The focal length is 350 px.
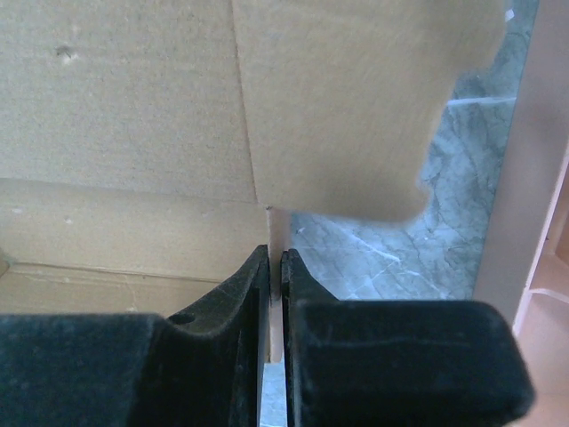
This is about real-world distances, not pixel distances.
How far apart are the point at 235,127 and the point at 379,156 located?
36 mm

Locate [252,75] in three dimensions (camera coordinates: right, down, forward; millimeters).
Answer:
(-8, -30, 77)

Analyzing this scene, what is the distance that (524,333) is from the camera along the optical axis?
0.180 meters

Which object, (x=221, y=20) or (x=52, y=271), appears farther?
(x=52, y=271)

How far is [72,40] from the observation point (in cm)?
8.0

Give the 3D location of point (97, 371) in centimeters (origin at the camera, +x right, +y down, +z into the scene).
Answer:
(-1.7, 1.4, 3.0)

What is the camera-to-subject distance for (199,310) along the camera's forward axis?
0.078 metres

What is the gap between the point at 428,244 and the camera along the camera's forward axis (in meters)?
0.190

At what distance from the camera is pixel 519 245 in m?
0.153

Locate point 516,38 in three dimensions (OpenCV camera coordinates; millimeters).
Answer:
(97, -74, 148)

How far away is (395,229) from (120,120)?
0.143m

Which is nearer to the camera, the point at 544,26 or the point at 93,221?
the point at 544,26

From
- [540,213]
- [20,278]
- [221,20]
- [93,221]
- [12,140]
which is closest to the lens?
[221,20]

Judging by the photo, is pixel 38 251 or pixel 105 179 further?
pixel 38 251

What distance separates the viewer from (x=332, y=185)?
9.3 cm

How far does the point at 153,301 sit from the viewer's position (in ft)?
0.616

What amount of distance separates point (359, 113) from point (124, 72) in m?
0.057

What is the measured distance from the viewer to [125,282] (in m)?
0.194

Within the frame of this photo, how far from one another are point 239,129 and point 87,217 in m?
0.131

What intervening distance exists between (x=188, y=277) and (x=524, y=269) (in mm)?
163

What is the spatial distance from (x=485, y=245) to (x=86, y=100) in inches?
7.46

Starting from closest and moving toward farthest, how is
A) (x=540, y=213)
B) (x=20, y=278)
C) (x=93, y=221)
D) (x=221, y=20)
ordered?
(x=221, y=20) < (x=540, y=213) < (x=93, y=221) < (x=20, y=278)

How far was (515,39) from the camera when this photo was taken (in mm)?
148
